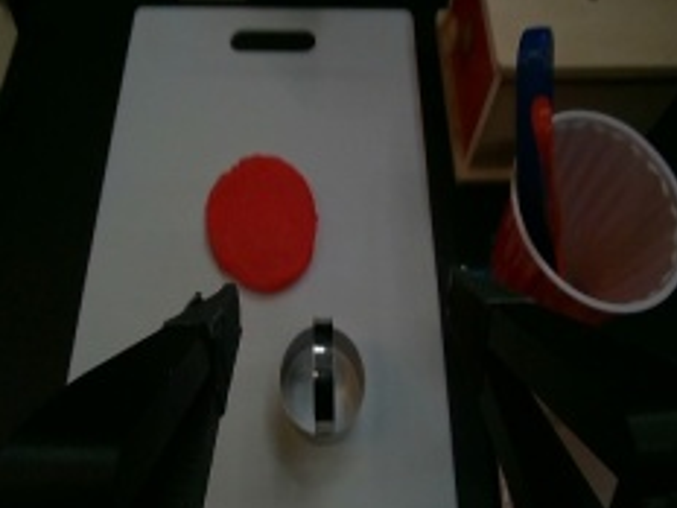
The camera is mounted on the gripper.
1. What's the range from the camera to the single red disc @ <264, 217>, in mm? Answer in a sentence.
The distance from the camera to the single red disc @ <264, 217> is 358 mm.
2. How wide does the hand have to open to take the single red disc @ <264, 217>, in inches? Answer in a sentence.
For the single red disc @ <264, 217>, the width is 3.4 in.
